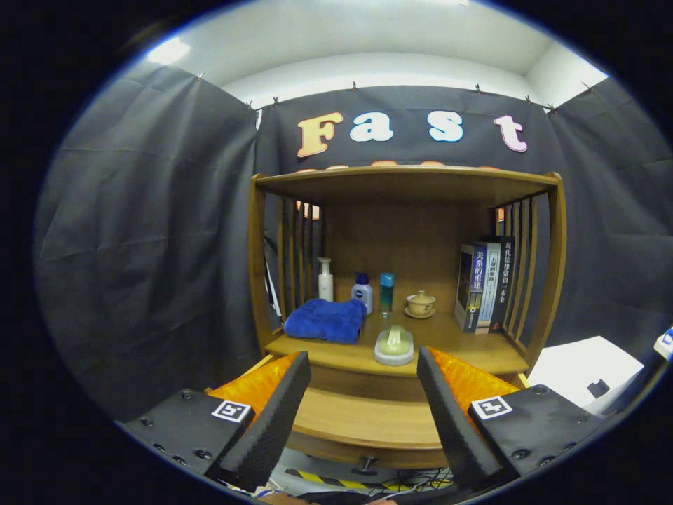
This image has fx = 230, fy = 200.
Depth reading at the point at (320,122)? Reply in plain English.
Roughly 1.21 m from the viewpoint.

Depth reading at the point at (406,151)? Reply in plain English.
Roughly 1.05 m from the viewpoint.

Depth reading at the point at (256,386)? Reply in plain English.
Roughly 0.09 m from the viewpoint.

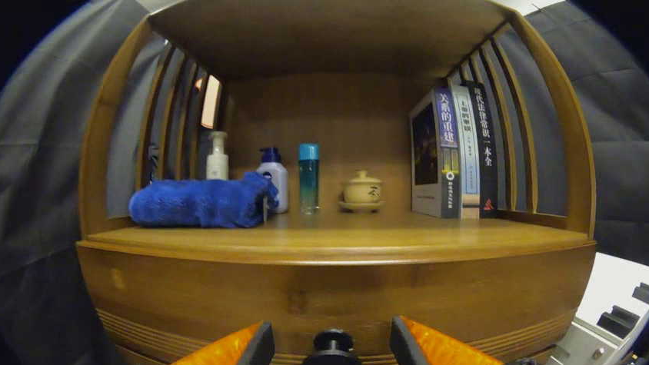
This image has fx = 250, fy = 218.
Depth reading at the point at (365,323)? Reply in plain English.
Roughly 0.16 m from the viewpoint.

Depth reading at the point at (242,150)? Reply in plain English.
Roughly 0.55 m from the viewpoint.

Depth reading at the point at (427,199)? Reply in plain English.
Roughly 0.41 m from the viewpoint.

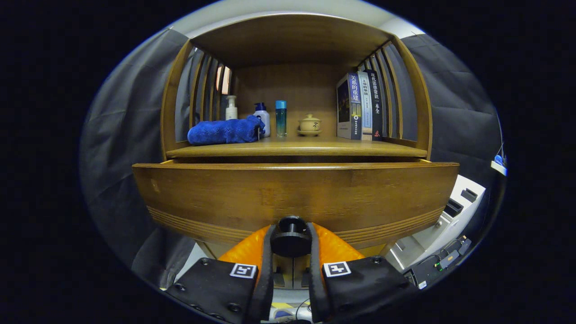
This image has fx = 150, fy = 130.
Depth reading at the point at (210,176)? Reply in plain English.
Roughly 0.15 m from the viewpoint.

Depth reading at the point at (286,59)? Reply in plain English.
Roughly 0.44 m from the viewpoint.

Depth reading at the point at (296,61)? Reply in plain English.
Roughly 0.46 m from the viewpoint.

